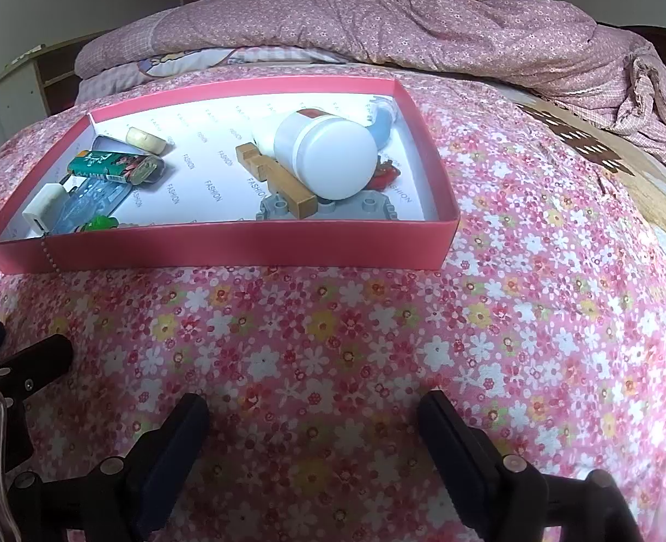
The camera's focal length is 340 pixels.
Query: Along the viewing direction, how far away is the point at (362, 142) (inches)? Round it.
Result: It's about 6in away.
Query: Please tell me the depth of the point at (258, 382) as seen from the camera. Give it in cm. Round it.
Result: Looks like 12cm.
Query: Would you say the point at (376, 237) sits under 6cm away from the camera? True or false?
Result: false
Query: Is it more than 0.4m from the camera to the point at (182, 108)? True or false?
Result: false
